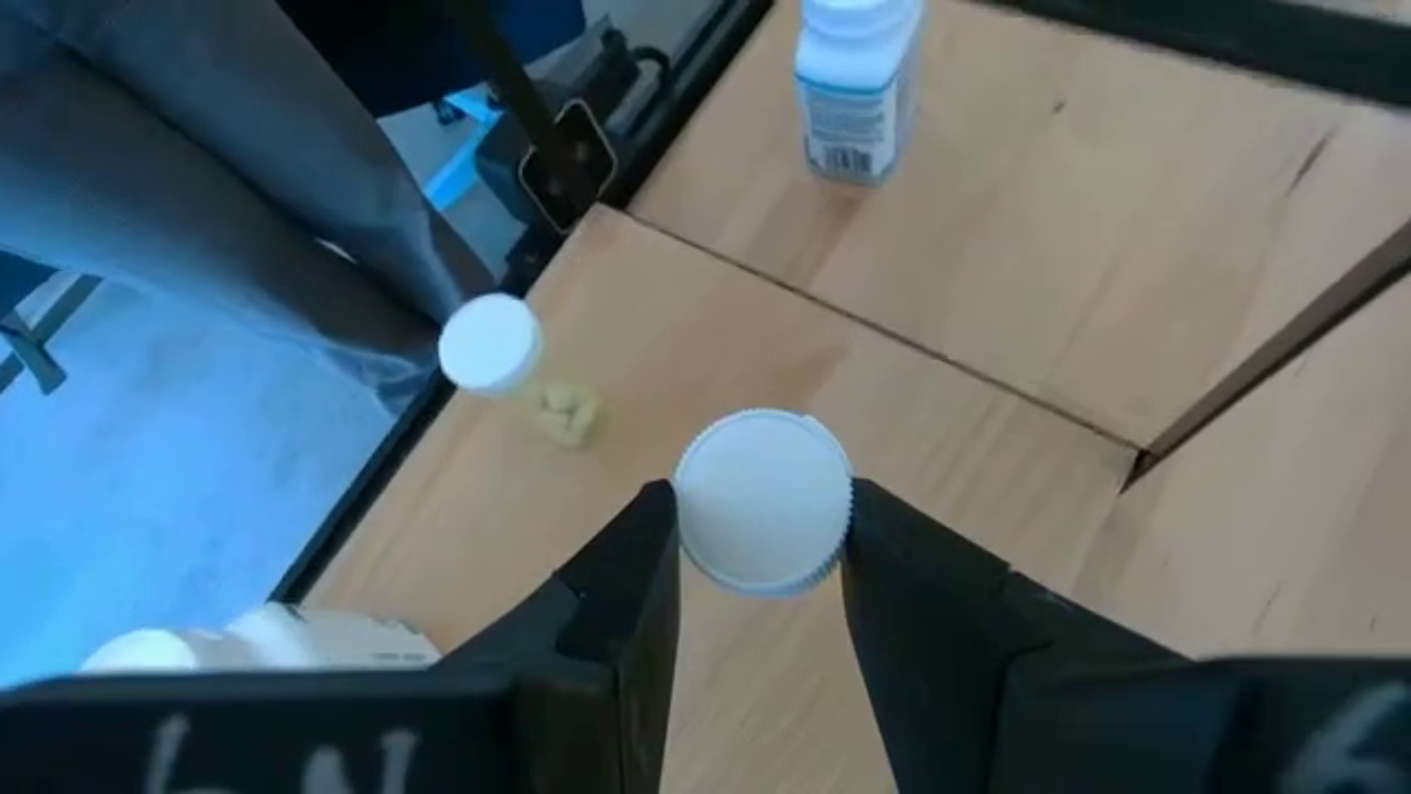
### gripper aperture needed for the white-capped bottle at 761,506, in millimetres? Just the number.
23

